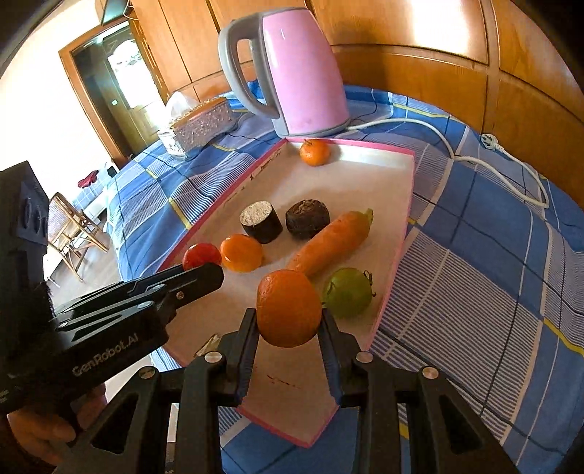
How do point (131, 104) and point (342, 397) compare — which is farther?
point (131, 104)

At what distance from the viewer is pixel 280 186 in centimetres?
26.5

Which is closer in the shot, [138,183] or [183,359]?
[183,359]

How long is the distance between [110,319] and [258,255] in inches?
5.03

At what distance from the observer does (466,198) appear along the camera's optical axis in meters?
0.19

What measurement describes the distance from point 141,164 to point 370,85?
69.9cm

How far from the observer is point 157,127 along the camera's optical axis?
2.85 m

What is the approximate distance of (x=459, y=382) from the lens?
0.333 ft

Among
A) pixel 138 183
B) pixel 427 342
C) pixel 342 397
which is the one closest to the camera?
pixel 342 397

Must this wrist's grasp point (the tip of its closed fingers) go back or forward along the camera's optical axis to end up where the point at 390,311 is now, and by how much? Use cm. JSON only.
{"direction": "forward", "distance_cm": 2.0}

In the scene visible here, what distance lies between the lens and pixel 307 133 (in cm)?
32.4

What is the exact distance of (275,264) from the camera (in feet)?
0.64

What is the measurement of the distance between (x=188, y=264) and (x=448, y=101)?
0.49 metres

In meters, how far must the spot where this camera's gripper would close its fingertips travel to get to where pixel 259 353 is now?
0.05

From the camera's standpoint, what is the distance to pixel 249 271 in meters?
0.18

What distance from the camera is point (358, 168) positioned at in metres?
0.25

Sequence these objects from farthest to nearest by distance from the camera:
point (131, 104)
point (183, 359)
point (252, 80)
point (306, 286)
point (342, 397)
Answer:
point (131, 104) > point (252, 80) > point (183, 359) > point (306, 286) > point (342, 397)

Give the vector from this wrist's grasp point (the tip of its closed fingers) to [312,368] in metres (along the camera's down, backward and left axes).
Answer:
(0.040, -0.007, -0.016)

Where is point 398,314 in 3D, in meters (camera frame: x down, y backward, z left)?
(0.045, -0.147, -0.082)

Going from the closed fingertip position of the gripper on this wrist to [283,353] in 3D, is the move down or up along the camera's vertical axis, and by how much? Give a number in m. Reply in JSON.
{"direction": "down", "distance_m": 0.033}

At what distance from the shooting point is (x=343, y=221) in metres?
0.17

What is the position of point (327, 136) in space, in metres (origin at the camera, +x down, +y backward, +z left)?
(-0.195, -0.329, -0.066)

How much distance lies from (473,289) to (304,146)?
244 mm

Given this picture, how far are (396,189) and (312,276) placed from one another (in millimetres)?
141

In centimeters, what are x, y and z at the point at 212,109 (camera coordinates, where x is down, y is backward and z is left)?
(-33.2, -41.7, 17.0)

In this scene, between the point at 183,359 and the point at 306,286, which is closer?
the point at 306,286

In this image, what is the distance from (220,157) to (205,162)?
0.114 ft
